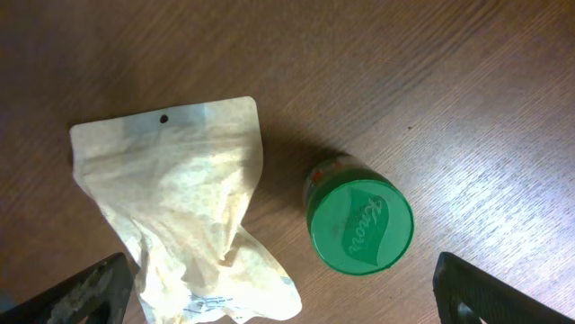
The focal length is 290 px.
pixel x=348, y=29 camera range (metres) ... 0.238
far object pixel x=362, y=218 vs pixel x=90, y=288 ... pixel x=362, y=218
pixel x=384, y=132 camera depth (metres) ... 0.254
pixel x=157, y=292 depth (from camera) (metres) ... 0.255
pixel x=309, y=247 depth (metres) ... 0.276
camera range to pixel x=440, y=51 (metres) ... 0.241
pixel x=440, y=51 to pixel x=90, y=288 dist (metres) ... 0.274
